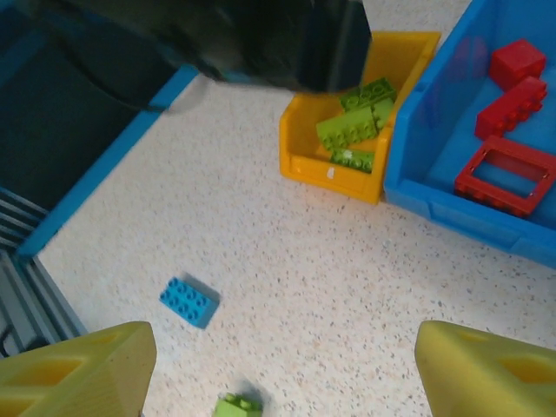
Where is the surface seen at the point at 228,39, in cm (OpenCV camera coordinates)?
(-2.7, -8.9, 17.5)

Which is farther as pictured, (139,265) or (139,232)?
(139,232)

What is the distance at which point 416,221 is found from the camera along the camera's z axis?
33.6 centimetres

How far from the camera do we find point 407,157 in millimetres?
289

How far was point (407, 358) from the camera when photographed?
283 millimetres

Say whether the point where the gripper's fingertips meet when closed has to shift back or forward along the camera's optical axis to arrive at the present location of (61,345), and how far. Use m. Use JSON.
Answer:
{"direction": "back", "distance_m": 0.018}

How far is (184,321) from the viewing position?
1.246 feet

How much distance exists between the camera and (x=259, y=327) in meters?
0.34

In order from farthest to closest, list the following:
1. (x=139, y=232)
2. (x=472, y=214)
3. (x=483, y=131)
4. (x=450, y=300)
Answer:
(x=139, y=232) → (x=483, y=131) → (x=450, y=300) → (x=472, y=214)

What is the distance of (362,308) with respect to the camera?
0.32 m

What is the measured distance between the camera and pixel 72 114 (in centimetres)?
56.6

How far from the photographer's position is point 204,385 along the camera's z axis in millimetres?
336

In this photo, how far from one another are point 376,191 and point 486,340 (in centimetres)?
25.9

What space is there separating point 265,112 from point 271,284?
0.26 metres

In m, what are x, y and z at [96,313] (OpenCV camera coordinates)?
(-0.235, 0.130, 0.434)

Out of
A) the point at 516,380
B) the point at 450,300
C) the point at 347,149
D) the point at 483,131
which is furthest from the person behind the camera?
the point at 347,149

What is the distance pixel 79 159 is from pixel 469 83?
611mm

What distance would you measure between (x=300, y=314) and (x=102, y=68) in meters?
0.53

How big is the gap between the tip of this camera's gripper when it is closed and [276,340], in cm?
25.5

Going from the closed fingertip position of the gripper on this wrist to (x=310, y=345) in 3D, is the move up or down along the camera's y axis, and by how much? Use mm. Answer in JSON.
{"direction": "down", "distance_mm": 90}

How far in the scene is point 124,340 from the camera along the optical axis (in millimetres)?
77

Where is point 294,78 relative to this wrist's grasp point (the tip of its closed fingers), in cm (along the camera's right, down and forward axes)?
(0.7, -10.8, 9.3)

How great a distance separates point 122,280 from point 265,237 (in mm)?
205

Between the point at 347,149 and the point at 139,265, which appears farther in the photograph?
the point at 139,265

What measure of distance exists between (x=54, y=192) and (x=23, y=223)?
0.07 metres

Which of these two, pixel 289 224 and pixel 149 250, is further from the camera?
pixel 149 250

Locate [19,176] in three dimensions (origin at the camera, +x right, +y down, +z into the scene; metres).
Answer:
(-0.422, -0.057, 0.547)
